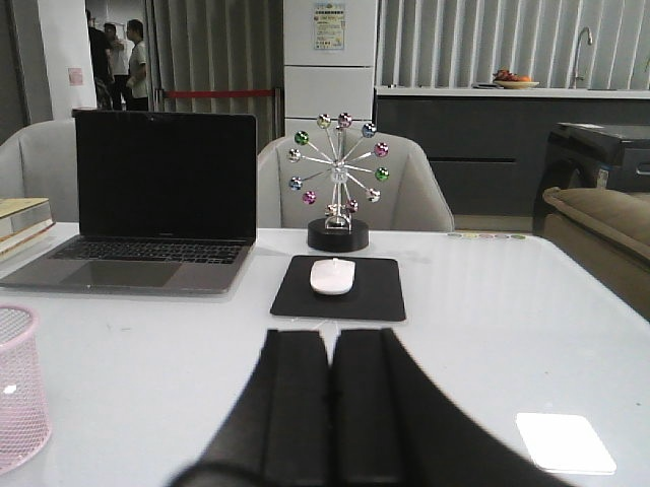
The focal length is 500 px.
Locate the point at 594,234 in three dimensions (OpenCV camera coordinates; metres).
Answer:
(0.758, 0.009, 1.402)

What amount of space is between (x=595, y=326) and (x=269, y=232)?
533mm

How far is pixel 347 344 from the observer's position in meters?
0.113

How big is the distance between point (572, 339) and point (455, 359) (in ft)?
0.475

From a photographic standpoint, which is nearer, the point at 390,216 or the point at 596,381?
the point at 596,381

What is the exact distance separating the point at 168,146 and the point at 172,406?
49.7cm

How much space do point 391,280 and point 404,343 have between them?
16.6cm

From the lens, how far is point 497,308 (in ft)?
2.046

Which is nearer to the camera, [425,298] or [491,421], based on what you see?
[491,421]

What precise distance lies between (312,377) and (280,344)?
0.014 meters

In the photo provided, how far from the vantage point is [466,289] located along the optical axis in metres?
0.680

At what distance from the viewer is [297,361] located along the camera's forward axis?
10.2 cm

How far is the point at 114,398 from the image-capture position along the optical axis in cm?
44.6

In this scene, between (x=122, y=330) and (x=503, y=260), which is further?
(x=503, y=260)

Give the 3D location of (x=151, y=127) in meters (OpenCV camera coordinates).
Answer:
(-0.276, -0.170, 0.817)

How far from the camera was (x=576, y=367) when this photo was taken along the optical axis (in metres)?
0.501

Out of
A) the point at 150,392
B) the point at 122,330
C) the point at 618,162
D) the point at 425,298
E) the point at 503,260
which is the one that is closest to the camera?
the point at 150,392

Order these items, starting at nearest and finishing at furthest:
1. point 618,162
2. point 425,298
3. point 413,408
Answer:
point 413,408
point 425,298
point 618,162

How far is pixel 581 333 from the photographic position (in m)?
0.569

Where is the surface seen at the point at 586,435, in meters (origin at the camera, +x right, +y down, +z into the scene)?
(0.214, 0.165, 0.409)

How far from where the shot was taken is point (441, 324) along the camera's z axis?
58.4 cm

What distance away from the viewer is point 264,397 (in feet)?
0.293

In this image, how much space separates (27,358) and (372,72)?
9.941ft
